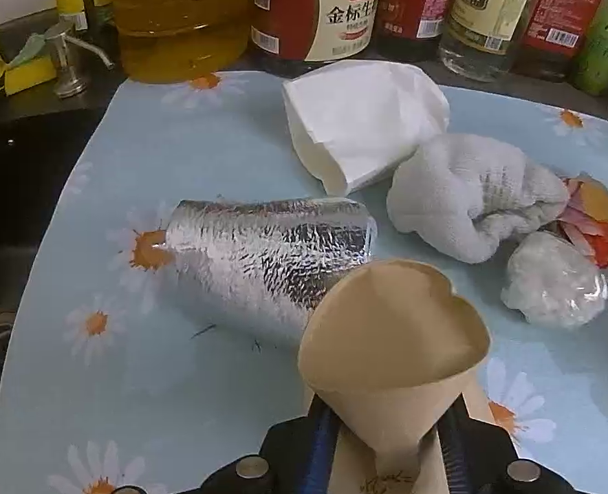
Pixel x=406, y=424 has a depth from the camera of 9 cm.
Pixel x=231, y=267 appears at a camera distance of 16 cm.
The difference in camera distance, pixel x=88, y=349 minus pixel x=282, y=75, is -12 cm.
